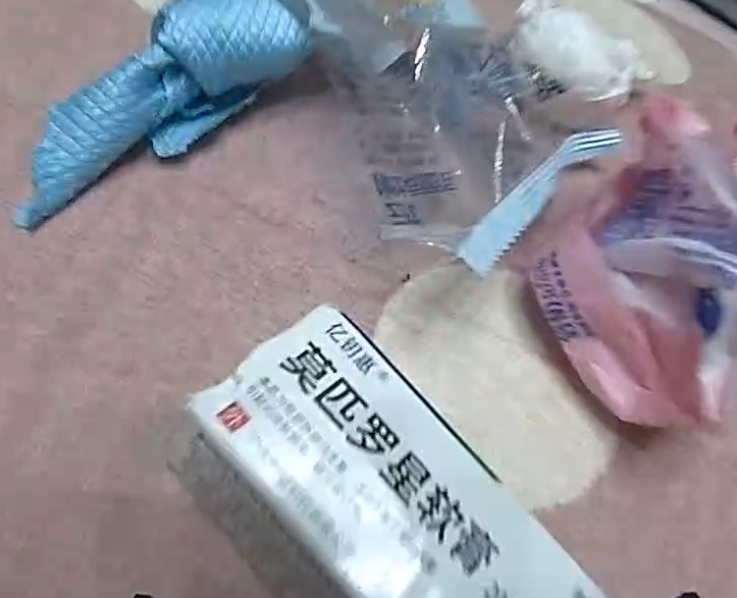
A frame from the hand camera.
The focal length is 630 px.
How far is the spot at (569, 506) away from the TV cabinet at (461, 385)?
Not in frame
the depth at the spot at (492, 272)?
0.182 m
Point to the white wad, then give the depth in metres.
(578, 45), 0.195 m
